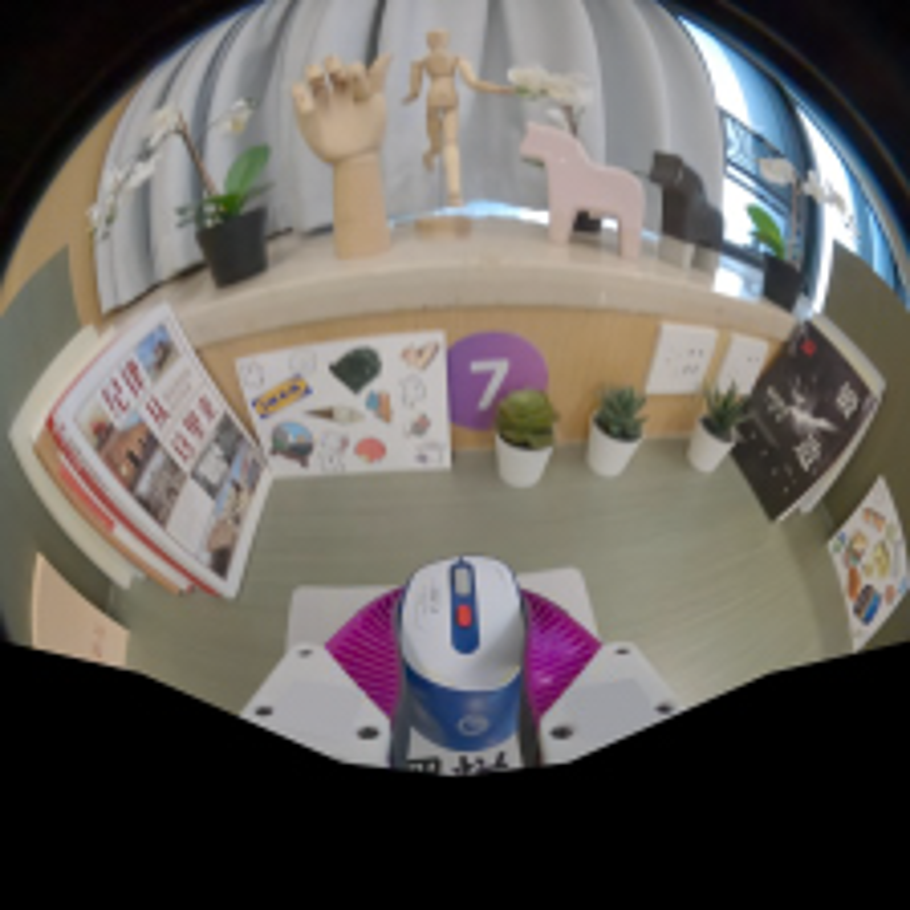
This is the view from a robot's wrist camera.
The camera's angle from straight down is 45 deg.
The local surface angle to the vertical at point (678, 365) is 1 deg.
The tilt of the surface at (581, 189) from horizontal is 90 deg.
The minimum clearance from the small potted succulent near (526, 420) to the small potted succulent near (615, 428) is 45 millimeters.
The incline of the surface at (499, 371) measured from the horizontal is 88 deg.
